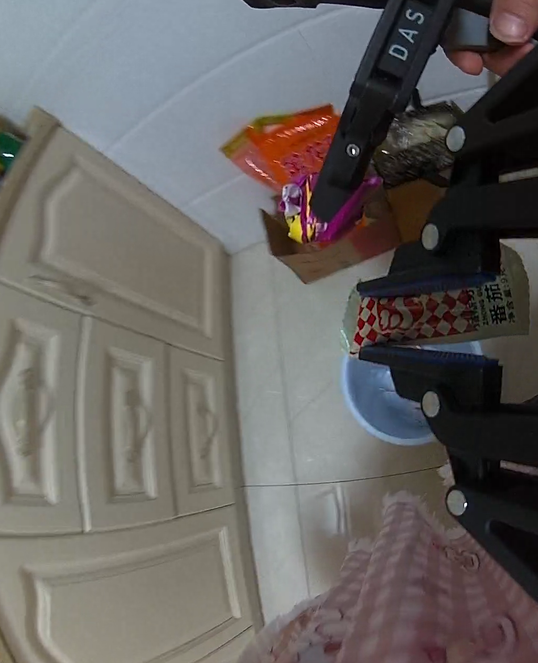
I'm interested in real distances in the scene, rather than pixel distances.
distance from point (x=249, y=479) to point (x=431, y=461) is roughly 0.512 m
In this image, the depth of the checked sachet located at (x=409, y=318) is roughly 0.113 m.
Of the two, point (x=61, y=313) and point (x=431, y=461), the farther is point (x=431, y=461).
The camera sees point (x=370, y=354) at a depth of 0.115 m.
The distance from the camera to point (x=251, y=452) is 0.903 m.
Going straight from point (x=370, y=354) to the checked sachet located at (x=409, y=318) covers 0.020 m.
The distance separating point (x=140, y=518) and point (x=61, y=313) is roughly 0.420 m.
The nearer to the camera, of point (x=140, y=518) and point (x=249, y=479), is point (x=140, y=518).
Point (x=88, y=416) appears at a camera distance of 0.508 m.
